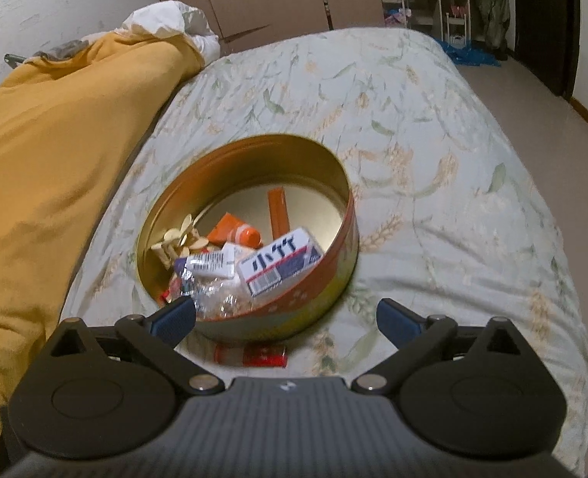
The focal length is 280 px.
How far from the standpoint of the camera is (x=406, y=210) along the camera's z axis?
32.6cm

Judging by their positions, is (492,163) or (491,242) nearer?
(491,242)

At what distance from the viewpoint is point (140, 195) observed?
0.488 m

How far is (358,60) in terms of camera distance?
0.582 m

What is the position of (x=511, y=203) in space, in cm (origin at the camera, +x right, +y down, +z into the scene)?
(27.9, -4.3, 28.6)

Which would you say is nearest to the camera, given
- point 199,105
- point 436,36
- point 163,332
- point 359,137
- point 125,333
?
point 125,333

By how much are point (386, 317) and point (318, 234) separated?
231 millimetres

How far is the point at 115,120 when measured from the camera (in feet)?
1.718

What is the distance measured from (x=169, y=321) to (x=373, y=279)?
23.5 centimetres

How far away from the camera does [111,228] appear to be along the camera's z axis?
450 mm

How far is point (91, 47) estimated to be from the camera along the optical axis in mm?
557

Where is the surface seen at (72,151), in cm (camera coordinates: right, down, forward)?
(-46.0, -17.8, 44.3)

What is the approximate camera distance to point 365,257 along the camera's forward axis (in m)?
0.314

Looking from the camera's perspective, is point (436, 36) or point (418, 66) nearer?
point (418, 66)

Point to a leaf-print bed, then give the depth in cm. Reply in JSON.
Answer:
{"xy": [426, 147], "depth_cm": 37.4}

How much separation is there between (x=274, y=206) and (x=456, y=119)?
13.37 inches

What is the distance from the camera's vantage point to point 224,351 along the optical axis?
29.1 cm

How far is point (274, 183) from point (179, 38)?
0.654m
